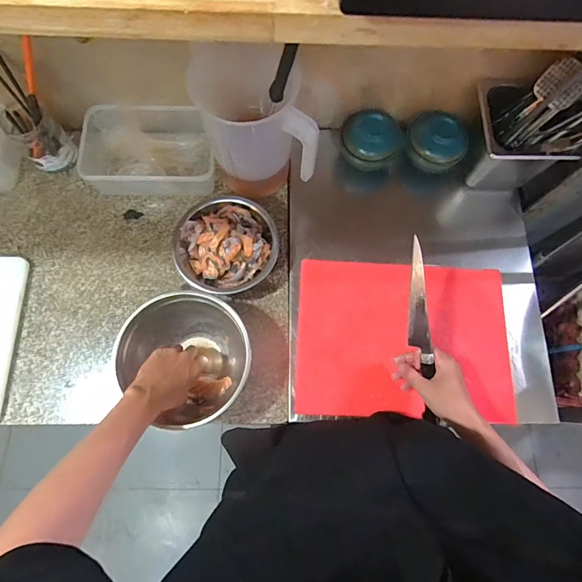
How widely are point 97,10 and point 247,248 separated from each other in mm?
478

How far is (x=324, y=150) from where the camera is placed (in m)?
0.851

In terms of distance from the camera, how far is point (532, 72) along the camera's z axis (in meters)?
0.669

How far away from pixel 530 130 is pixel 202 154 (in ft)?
2.110

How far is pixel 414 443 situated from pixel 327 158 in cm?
64.5

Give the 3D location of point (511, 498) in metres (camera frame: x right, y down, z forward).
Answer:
(0.188, 0.177, 0.326)

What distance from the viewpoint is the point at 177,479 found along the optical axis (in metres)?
1.530

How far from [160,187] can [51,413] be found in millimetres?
470

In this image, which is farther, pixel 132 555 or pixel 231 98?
pixel 132 555

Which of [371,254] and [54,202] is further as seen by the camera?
[371,254]

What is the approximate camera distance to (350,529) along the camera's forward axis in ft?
1.075

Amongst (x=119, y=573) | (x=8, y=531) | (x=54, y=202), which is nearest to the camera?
(x=8, y=531)

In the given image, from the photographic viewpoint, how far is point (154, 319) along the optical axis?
2.301 ft

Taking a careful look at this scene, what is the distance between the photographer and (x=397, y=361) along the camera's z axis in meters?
0.629

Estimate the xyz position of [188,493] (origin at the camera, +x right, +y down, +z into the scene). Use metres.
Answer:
(-0.403, 0.797, 1.507)

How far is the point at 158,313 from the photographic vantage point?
2.306ft

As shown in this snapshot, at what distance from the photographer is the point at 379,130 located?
766mm

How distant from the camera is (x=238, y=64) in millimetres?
667

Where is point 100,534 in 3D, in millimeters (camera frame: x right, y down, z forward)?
(-679, 867, 1364)

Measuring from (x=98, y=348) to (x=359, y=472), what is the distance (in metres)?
0.537

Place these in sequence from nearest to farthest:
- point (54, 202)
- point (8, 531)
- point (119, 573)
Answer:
point (8, 531), point (54, 202), point (119, 573)

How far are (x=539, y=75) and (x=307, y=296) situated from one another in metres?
0.557

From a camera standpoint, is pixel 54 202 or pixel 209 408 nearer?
pixel 209 408
